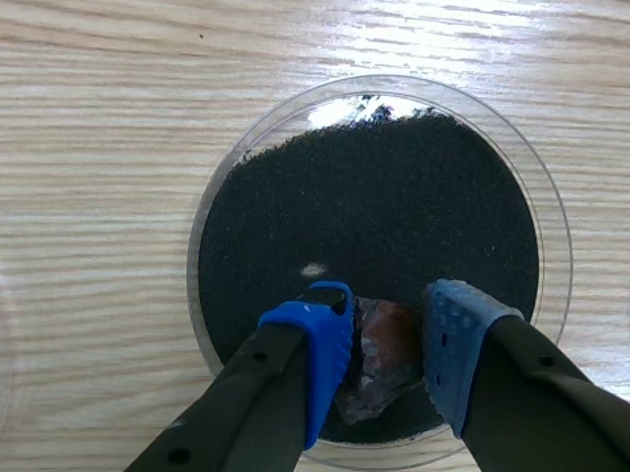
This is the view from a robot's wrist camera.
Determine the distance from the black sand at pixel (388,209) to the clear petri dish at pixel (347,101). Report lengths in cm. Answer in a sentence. Going straight from the black sand at pixel (388,209) to the clear petri dish at pixel (347,101) covers 2.8cm.
